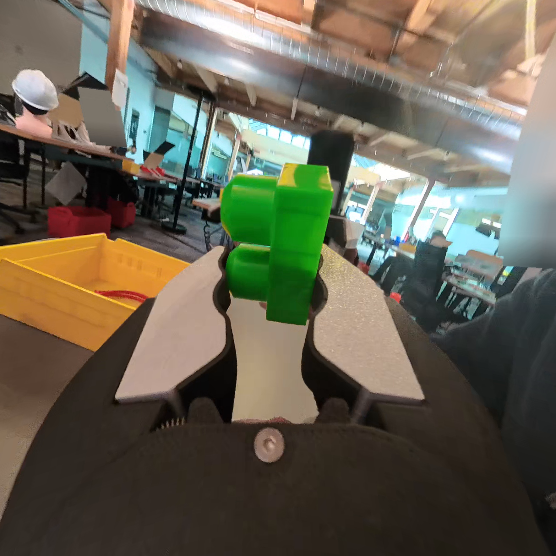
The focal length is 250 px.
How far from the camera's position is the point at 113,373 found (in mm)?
66

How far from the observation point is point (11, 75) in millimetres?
4589

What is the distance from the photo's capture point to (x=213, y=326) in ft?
0.262

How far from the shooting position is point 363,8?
3043mm

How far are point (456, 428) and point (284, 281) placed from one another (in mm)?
68

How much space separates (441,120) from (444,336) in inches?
182.22

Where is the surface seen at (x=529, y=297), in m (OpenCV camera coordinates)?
(0.334, 0.025, 0.351)

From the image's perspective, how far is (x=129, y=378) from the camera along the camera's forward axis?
65mm

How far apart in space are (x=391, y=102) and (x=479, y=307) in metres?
3.044

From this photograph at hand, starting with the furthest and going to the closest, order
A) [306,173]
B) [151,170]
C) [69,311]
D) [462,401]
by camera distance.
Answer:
[151,170]
[69,311]
[306,173]
[462,401]

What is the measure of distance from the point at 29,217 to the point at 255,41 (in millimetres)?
3318

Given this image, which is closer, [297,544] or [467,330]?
[297,544]

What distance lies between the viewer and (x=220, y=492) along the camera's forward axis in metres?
0.044

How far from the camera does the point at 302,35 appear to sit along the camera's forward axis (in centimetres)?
301.5

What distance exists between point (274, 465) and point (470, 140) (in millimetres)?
5235

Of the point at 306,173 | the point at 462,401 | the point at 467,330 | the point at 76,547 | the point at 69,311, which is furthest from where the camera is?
the point at 467,330

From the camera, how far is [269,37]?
301.0cm

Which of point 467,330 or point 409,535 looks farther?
point 467,330

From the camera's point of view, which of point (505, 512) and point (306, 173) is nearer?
point (505, 512)

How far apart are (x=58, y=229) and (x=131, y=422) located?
2.949 metres

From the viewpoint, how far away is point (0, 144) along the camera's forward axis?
6.732 feet

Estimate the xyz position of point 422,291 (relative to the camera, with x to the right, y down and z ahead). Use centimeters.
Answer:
(136.2, 11.8, 246.9)

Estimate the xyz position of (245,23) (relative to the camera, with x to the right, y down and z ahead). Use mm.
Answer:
(-404, -3089, 2944)
